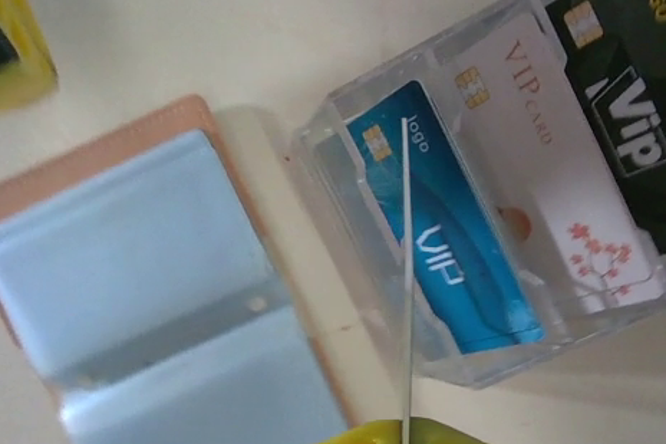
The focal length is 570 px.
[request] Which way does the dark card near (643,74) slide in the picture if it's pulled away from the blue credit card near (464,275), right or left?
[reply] right
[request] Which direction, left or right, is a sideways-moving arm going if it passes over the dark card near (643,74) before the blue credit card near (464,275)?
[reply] left
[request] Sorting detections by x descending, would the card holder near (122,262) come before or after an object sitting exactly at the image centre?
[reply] after
